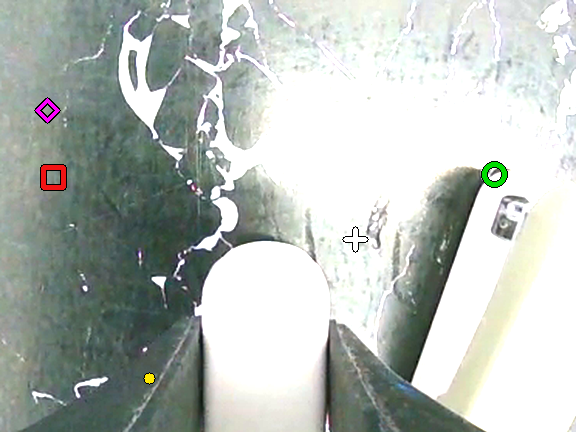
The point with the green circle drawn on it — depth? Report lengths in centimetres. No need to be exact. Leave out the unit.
19

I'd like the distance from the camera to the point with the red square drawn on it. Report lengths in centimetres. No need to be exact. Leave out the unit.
18

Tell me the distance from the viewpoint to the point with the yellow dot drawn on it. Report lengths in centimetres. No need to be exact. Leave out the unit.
10

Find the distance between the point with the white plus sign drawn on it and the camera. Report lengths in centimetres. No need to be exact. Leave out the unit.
19

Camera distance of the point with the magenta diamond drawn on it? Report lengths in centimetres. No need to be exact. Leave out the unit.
17

